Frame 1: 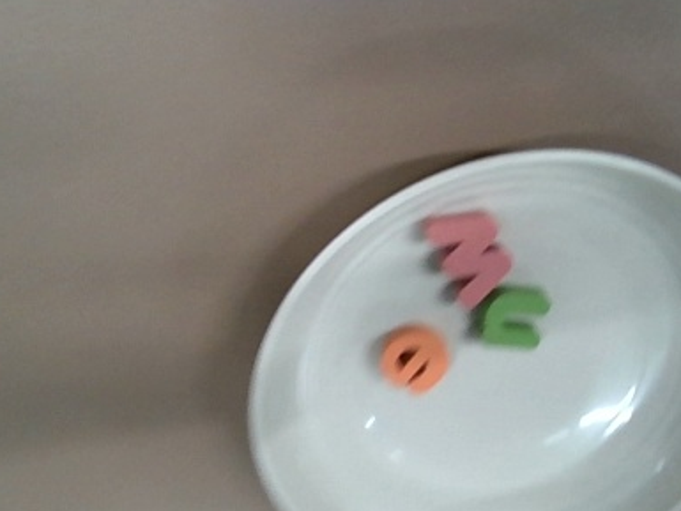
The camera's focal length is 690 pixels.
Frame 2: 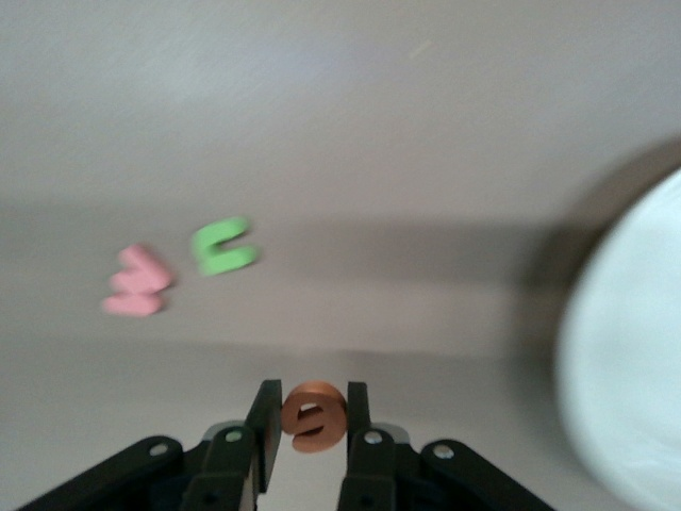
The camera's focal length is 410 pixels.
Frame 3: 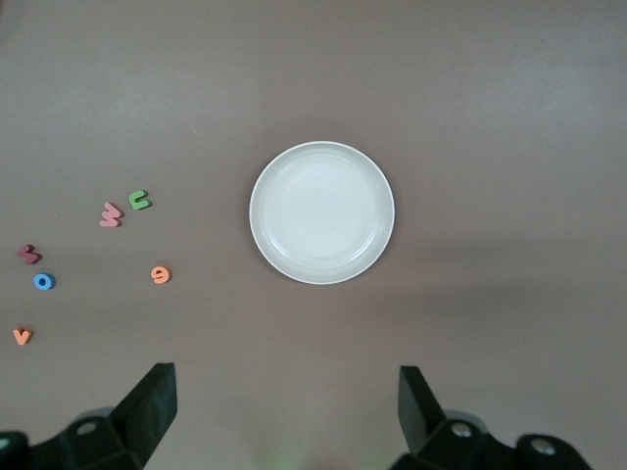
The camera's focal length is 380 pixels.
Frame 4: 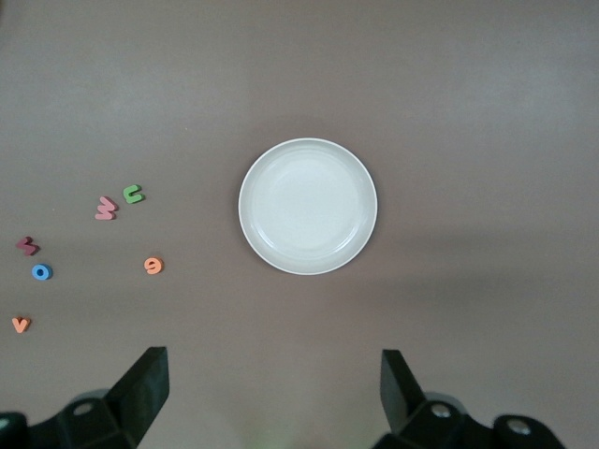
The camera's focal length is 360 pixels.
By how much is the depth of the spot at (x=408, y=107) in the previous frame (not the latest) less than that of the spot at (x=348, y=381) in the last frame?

3.3 inches.

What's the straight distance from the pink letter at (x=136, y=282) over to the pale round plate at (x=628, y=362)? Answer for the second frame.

9.6 inches.

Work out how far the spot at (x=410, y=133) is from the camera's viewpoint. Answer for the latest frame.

20.6 inches.

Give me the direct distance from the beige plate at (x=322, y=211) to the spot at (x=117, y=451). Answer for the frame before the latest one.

17.8 inches.

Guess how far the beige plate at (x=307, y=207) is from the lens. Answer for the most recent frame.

21.2 inches.

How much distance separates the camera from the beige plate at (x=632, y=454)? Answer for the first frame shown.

11.1 inches.

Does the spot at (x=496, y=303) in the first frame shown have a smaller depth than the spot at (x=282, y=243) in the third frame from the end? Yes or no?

No.

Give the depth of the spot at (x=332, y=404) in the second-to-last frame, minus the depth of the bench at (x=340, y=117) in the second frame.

16.5 inches.

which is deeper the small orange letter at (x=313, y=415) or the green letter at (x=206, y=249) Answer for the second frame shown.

The green letter.

